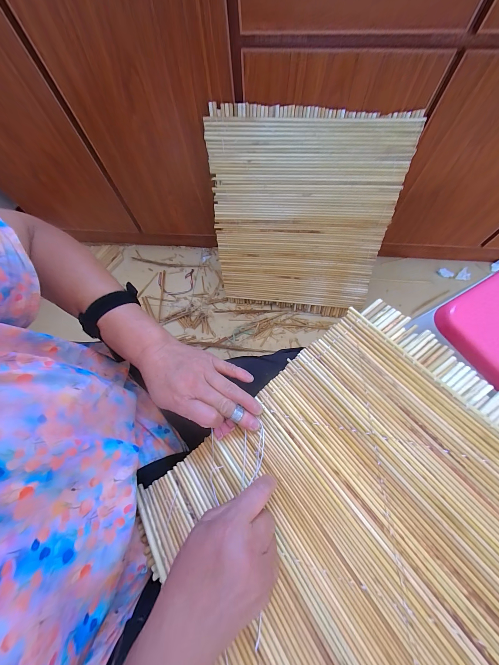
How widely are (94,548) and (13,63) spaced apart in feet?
2.635

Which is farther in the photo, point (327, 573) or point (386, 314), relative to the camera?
point (386, 314)

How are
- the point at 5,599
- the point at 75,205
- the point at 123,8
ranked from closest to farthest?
the point at 5,599 → the point at 123,8 → the point at 75,205

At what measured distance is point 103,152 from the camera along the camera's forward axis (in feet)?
2.001

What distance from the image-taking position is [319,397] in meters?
0.276

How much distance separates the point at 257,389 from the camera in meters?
0.300

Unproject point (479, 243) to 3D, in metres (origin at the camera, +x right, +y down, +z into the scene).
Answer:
(0.776, -0.301, 0.779)

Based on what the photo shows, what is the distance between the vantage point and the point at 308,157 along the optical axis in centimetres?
55.0

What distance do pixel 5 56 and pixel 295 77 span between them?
0.549 meters

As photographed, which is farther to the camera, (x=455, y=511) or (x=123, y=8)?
(x=123, y=8)

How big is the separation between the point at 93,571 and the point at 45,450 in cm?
12.0

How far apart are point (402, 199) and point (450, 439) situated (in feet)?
2.321

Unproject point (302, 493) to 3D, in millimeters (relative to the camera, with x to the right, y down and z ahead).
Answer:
(55, 164, 243)

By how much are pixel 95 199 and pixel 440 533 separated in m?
1.009

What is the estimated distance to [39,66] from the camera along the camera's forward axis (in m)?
0.462

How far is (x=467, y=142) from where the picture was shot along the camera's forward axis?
54.2 centimetres

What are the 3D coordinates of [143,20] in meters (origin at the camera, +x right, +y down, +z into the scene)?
(-0.169, -0.503, 0.385)

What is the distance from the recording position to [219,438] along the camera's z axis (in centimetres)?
28.8

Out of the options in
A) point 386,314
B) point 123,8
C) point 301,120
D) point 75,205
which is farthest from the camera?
point 75,205

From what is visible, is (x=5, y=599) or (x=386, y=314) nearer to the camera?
(x=5, y=599)

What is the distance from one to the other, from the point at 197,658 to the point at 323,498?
14.3cm

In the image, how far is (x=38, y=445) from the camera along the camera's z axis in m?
0.180

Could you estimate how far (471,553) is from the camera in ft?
0.638
